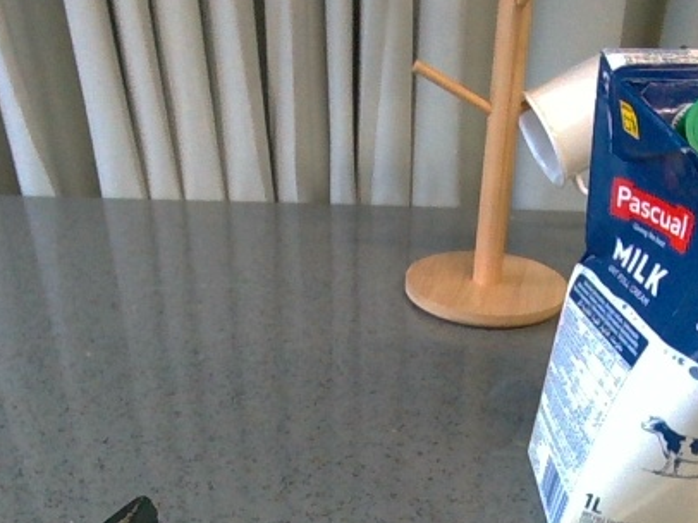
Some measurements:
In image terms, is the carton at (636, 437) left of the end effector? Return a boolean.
False
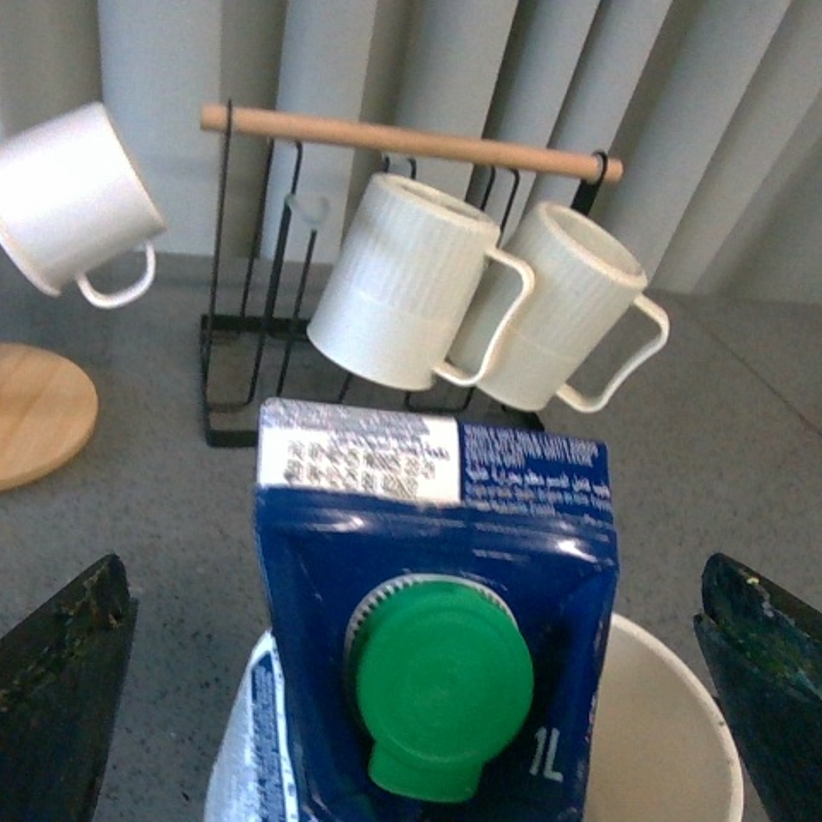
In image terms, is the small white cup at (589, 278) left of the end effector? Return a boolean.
False
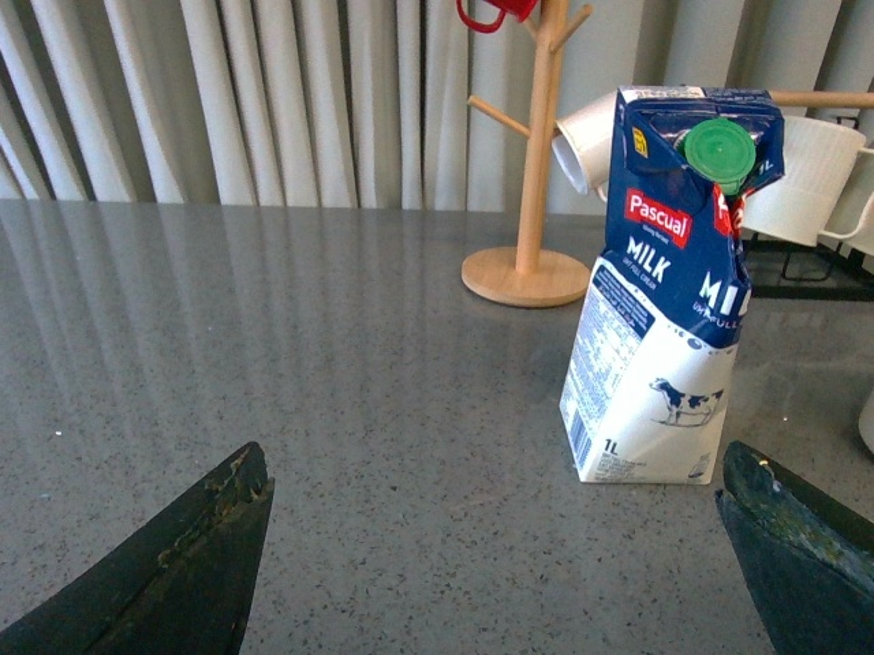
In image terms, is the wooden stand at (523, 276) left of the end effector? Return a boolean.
False
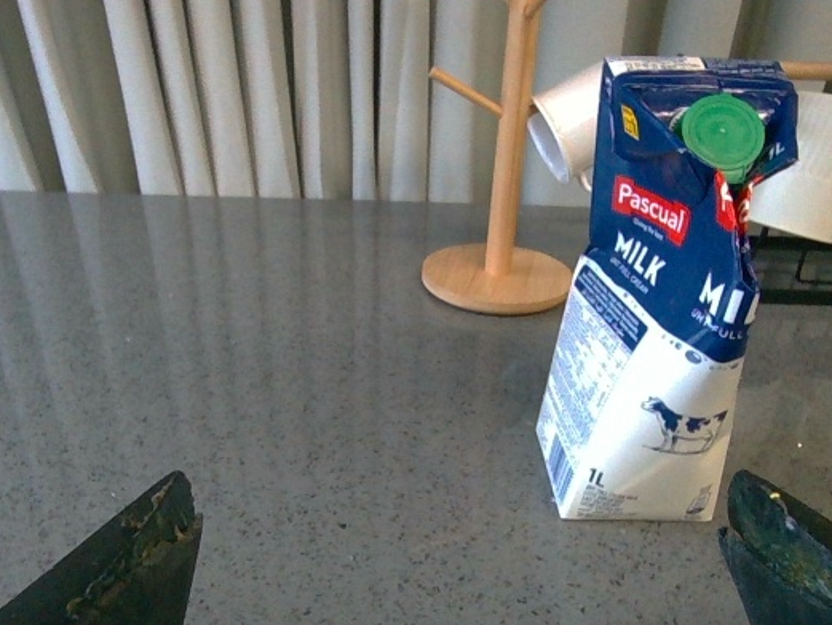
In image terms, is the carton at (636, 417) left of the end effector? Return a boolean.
False
